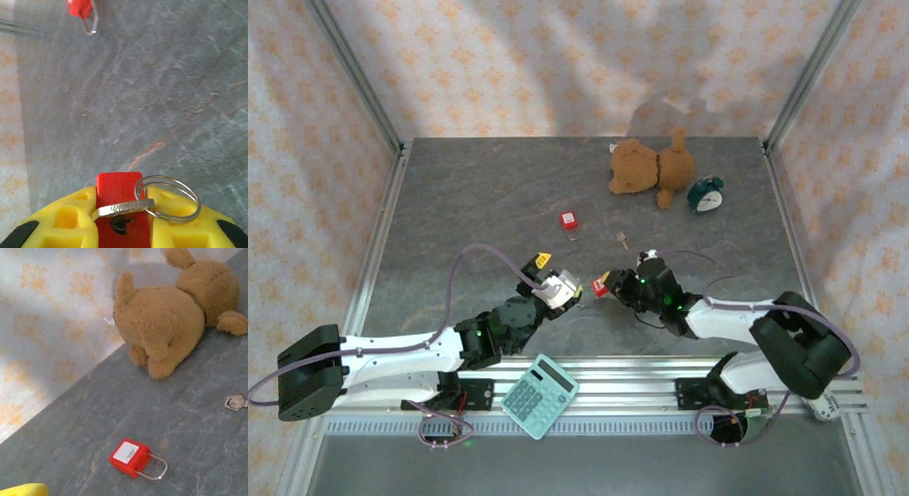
The loose padlock near (130, 458) and point (12, 439) are 355 millimeters apart.
The loose padlock near (130, 458) lies at roughly 363 millimeters from the camera.
In this image, the depth of the teddy bear near (167, 320) is roughly 452 millimeters.
Of the two, point (28, 262) and the key near (244, 404), the one nearest the camera is the key near (244, 404).
From the camera's viewpoint, the closer of point (23, 409) and point (97, 417) is point (97, 417).
Seen from the camera, point (17, 340) lies at a depth of 609 millimeters.
The scene depth at point (161, 450) is 373 millimeters.
In camera coordinates, point (233, 440) has a depth of 324 millimeters.
